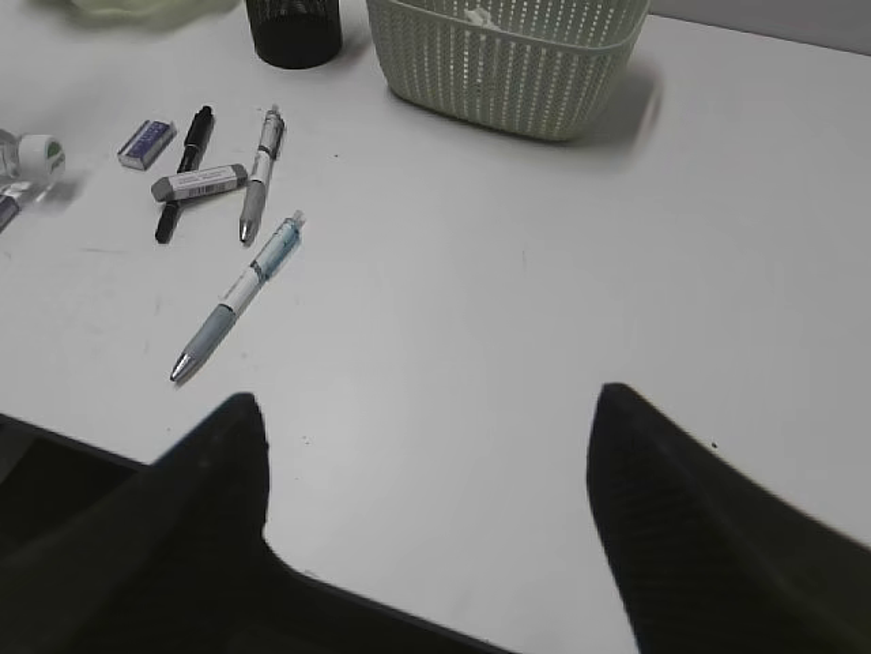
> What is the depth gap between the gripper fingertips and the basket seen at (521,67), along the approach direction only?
about 0.389 meters
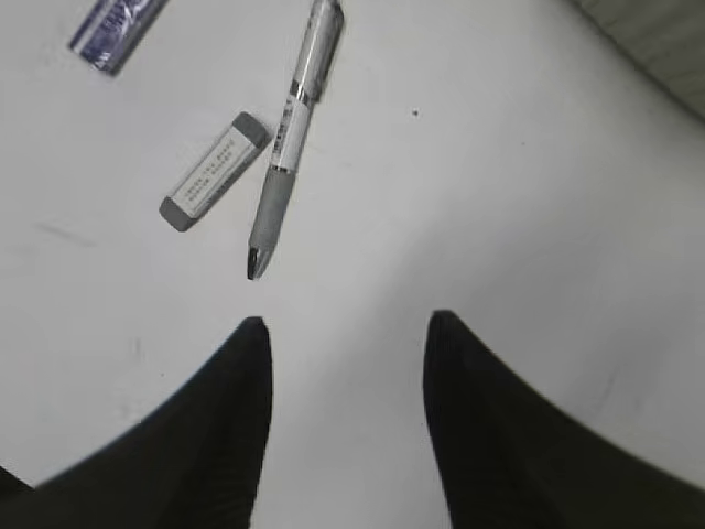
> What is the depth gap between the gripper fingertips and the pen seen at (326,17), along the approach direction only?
about 0.179 meters
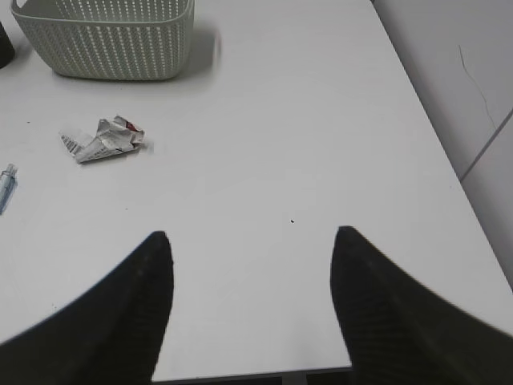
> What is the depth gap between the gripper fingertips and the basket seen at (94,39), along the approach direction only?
about 0.380 meters
